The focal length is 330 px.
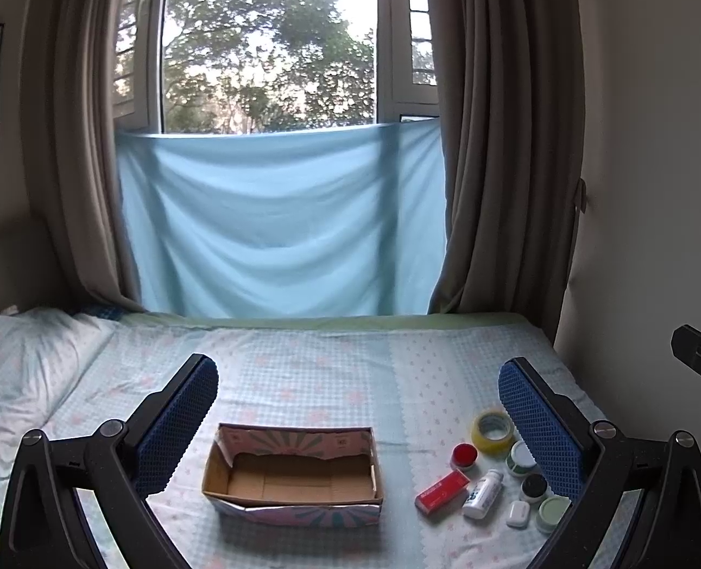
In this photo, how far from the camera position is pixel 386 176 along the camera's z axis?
1.117m

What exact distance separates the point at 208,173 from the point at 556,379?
1.333 metres

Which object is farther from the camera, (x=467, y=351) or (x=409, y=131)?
(x=409, y=131)

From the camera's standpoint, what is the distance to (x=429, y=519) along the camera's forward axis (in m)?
0.503

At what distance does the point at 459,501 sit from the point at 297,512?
0.308 m

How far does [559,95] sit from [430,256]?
0.762 meters

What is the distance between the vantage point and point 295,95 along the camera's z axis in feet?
3.378

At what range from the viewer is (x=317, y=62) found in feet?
3.207

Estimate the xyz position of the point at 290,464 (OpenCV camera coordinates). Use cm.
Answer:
(-12.7, 38.1, 62.4)

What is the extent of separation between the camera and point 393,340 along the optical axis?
3.251 feet

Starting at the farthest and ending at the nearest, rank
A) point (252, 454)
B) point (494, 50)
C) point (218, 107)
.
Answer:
point (218, 107), point (494, 50), point (252, 454)

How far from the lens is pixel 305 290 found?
1308mm

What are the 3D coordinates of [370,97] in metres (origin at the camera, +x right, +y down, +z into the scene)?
(0.065, -0.650, 1.037)

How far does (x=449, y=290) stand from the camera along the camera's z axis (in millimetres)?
1119

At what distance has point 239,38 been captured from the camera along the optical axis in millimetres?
921

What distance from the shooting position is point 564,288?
1.012 meters

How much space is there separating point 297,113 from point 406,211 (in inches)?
20.85

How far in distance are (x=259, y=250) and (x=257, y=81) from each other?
63.6 centimetres

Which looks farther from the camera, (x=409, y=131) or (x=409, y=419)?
(x=409, y=131)

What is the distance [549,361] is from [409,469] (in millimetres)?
545

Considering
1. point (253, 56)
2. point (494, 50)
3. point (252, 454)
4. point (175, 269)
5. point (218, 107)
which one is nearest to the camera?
point (252, 454)

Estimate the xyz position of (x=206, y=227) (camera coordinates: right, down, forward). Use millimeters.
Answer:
(-559, -216, 1193)
